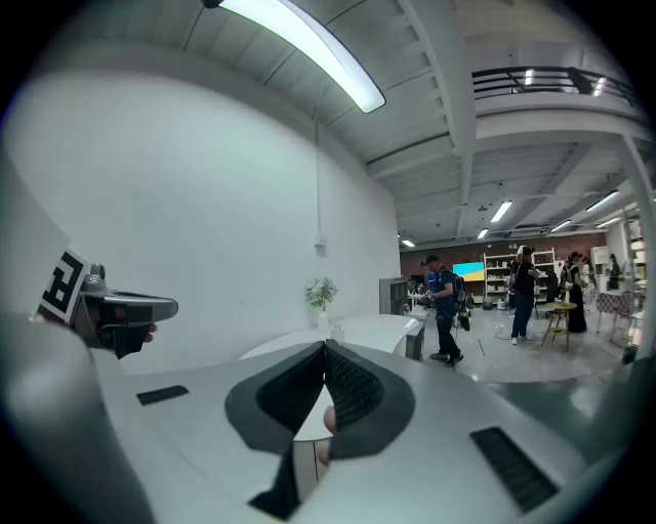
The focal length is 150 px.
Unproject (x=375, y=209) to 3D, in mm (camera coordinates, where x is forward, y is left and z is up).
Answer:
(1871, -623, 705)

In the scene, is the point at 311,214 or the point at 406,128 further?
the point at 406,128

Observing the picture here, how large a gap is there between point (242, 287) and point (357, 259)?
1024mm

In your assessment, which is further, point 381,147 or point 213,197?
point 381,147

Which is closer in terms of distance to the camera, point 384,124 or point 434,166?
point 384,124

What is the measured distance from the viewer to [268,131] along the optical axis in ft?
2.544

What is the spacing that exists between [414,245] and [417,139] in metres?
3.288

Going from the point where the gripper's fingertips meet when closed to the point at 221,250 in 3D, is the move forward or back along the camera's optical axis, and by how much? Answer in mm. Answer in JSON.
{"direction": "forward", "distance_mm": 497}

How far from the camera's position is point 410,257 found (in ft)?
14.499

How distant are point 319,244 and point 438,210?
3310mm

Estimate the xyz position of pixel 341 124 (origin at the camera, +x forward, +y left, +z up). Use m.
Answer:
(1.224, -0.148, 1.392)

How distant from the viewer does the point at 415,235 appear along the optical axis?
12.895 ft

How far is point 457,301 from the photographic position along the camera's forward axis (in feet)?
5.464

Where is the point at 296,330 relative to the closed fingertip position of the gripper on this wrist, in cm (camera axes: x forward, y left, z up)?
(76.1, 17.1, -33.7)

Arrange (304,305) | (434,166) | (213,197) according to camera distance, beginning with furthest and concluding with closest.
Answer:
(434,166) > (304,305) > (213,197)

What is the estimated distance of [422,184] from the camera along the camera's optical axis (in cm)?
223.6

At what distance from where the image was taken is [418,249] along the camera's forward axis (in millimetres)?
4178

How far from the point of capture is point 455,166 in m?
1.642

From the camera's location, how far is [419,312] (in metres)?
2.090

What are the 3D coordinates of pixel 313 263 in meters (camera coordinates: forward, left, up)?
(1.005, 0.090, 0.005)

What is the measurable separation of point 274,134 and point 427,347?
349.8cm

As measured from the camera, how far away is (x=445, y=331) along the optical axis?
5.821 feet

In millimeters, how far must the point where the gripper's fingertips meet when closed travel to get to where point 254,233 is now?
740

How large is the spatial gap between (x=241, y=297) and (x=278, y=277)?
0.721 feet

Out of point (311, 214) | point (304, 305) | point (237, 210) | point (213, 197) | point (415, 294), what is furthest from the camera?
point (415, 294)

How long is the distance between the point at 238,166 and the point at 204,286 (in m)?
0.606

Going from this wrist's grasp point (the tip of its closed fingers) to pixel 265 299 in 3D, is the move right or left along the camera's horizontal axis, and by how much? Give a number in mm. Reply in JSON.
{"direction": "left", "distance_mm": 302}
